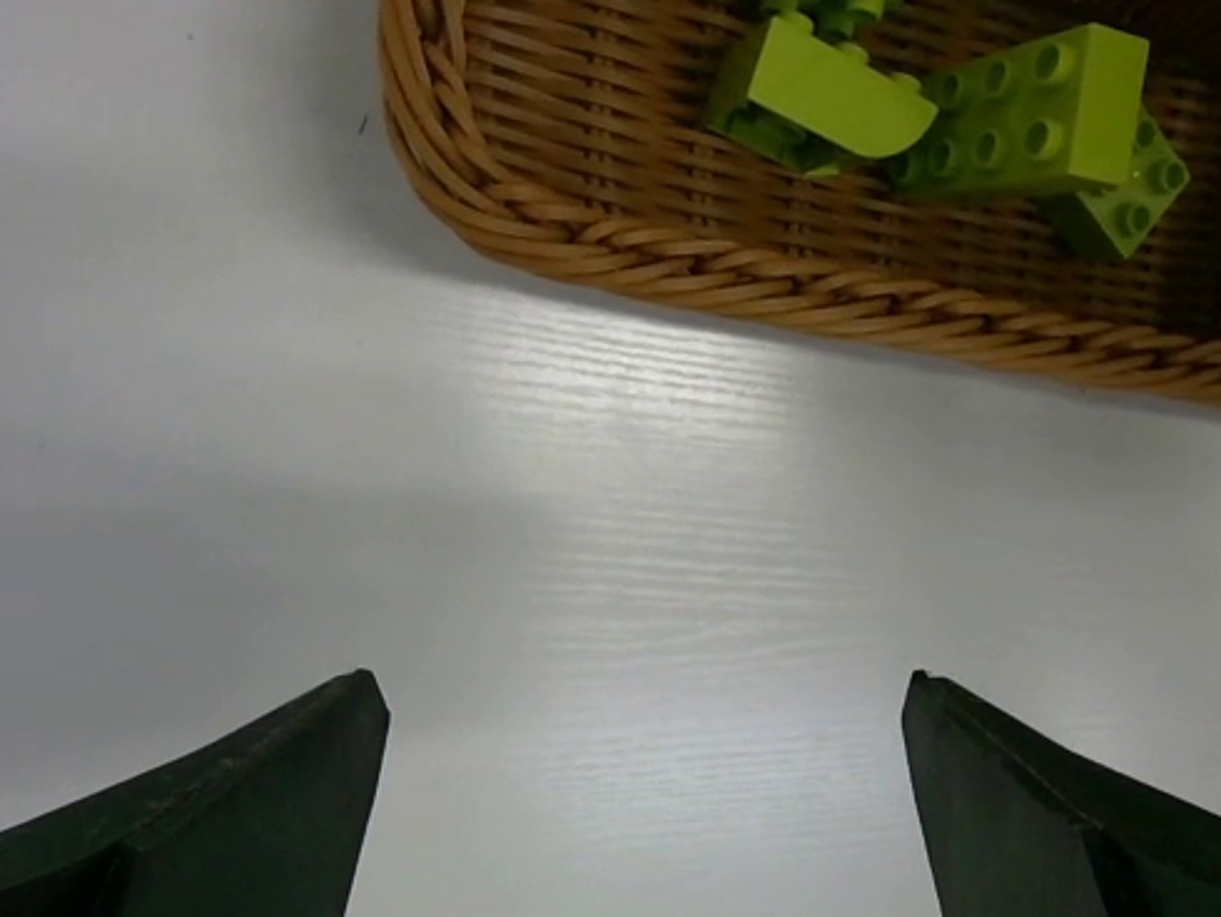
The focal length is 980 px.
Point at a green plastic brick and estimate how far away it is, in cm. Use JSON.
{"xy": [1037, 118], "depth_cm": 22.4}
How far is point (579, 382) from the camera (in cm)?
26.8
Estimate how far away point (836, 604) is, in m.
0.309
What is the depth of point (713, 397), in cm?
28.1
